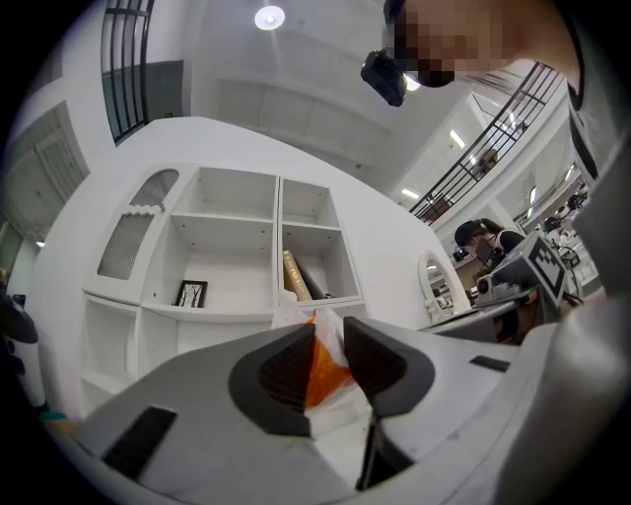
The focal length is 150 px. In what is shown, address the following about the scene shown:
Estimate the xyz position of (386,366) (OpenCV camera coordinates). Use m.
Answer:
(0.036, 0.063, 0.064)

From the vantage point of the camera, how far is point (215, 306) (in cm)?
49.9

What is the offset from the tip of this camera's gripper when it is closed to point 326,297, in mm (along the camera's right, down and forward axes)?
(17, 105, 375)

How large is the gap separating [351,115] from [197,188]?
126.39 inches

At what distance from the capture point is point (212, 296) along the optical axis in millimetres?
512

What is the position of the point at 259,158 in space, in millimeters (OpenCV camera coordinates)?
(-500, -773, 1081)

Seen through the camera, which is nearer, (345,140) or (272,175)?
(272,175)

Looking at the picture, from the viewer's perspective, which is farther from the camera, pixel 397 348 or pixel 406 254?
pixel 406 254

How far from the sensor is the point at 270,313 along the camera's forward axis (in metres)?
0.377

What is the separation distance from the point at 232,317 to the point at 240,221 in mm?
319

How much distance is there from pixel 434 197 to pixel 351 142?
2300 millimetres

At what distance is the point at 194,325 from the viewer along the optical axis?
17.14 inches

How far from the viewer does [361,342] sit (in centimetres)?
8.8

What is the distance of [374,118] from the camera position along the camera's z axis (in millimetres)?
2382

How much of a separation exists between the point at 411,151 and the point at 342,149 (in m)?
1.577

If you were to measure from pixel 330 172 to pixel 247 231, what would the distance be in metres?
1.149

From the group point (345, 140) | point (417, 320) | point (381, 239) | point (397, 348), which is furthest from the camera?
point (345, 140)

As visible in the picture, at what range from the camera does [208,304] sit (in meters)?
0.491

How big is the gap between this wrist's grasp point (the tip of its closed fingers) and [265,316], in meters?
0.384

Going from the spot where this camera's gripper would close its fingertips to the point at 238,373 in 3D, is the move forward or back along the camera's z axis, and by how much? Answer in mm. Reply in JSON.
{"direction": "back", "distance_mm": 61}

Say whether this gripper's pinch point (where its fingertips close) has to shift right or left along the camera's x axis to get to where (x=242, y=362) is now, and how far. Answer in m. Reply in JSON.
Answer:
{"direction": "left", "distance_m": 0.045}

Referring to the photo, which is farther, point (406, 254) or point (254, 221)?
point (406, 254)

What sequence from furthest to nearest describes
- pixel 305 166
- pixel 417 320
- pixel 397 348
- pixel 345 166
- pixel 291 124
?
1. pixel 345 166
2. pixel 291 124
3. pixel 305 166
4. pixel 417 320
5. pixel 397 348

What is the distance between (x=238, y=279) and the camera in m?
0.586

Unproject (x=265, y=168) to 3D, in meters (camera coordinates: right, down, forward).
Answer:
(-0.416, -0.638, 1.029)

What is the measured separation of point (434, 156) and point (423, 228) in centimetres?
274.8

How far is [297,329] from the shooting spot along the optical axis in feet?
0.327
